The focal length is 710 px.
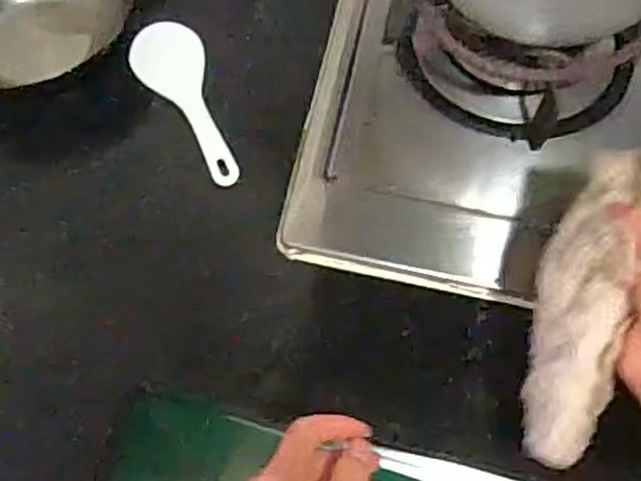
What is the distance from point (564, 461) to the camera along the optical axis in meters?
0.434

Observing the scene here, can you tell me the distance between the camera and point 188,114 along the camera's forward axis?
614 mm

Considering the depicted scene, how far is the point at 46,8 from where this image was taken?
2.106 feet

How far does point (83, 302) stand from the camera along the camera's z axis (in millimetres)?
572

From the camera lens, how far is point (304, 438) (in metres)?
0.400

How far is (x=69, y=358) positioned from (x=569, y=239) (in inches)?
14.92

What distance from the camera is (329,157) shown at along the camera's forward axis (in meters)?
0.593

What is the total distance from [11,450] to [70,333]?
0.319 feet

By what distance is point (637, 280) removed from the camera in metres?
0.415

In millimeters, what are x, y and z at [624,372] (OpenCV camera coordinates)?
(163, 71, 413)

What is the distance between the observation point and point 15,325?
21.01 inches

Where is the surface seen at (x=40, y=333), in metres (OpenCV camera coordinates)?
(-0.222, 0.073, 0.546)

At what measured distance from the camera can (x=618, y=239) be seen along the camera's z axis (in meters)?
0.427

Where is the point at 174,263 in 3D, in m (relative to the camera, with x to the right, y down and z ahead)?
(-0.130, 0.020, 0.617)
